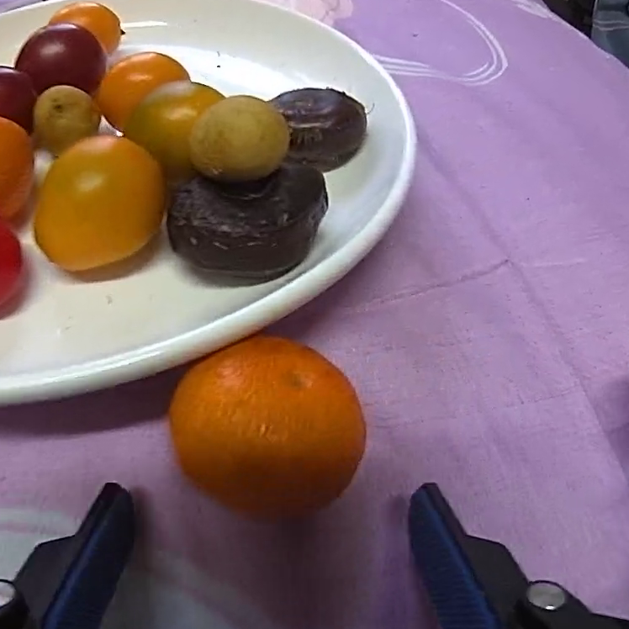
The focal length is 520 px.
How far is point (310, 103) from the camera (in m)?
0.17
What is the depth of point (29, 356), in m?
0.13
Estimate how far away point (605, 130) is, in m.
0.24
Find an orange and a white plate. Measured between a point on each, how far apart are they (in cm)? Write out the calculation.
Orange: at (265, 420), depth ≈ 10.2 cm
White plate: at (77, 336), depth ≈ 13.8 cm
Difference in the image plane ≈ 5.6 cm
Depth difference = 13.8 - 10.2 = 3.6 cm
Distance = √(difference in the image plane² + depth difference²) = √(5.6² + 3.6²) = 6.7 cm
